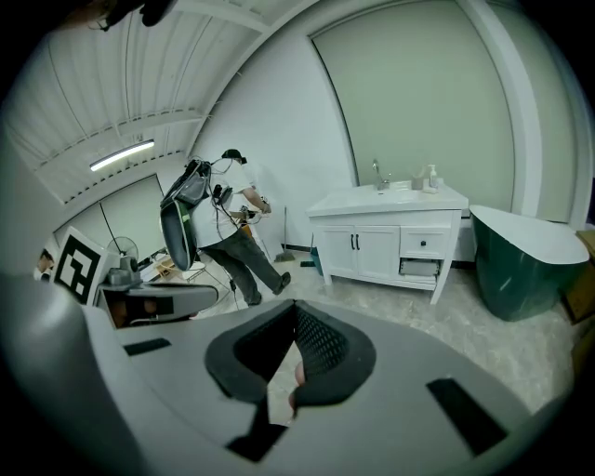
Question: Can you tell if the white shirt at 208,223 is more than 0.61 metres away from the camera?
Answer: Yes

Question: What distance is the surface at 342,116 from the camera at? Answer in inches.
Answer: Roughly 43 inches from the viewpoint.

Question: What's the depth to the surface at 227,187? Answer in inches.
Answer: Looks like 35 inches.

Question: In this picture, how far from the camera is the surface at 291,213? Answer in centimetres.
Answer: Approximately 189 centimetres.

